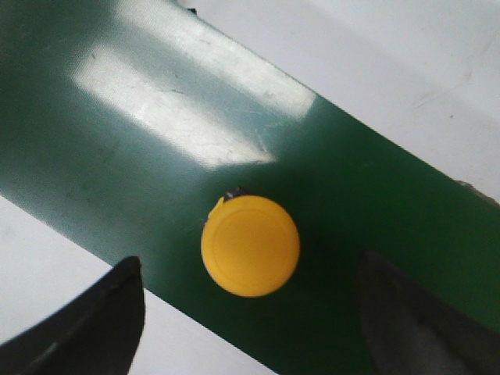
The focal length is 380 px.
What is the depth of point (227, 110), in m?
0.22
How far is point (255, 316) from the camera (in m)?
0.22
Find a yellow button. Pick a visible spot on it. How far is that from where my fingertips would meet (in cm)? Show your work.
Where the fingertips would meet: pixel (257, 284), depth ≈ 11.7 cm
Yellow button: pixel (251, 246), depth ≈ 14.8 cm
Ahead = object depth - fingertip depth = 14.8 - 11.7 = 3.1 cm
Right of the fingertips ≈ -0.2 cm
Down from the fingertips ≈ -0.6 cm
Distance = sqrt(ahead^2 + right^2 + down^2) = sqrt(3.1^2 + (-0.2)^2 + (-0.6)^2) = 3.2 cm
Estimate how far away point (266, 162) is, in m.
0.22
